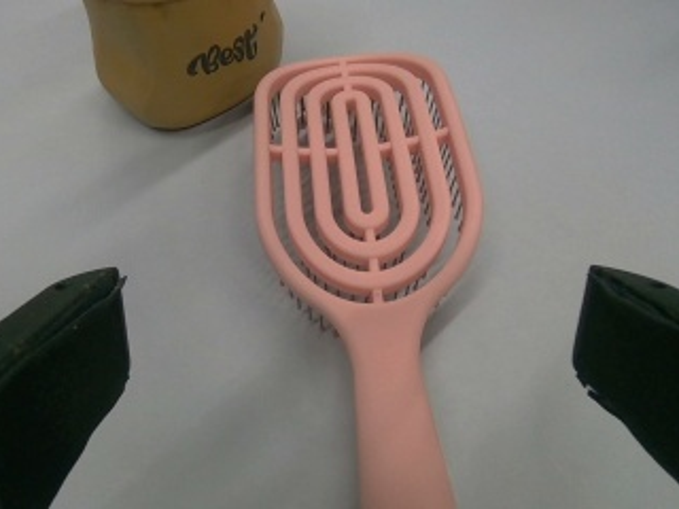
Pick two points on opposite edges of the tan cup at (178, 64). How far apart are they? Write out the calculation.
Real span ≈ 7.7 cm
Opposite edges: (96, 64), (276, 64)
Span in pixels = 276 - 96 = 180 px
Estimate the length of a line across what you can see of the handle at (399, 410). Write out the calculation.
Real span ≈ 2.1 cm
Opposite edges: (357, 416), (430, 407)
Span in pixels = √((430 - 357)² + (416 - 407)²) = 74 px
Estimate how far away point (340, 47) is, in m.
0.237
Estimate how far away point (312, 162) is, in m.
0.158
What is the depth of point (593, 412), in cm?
15.0
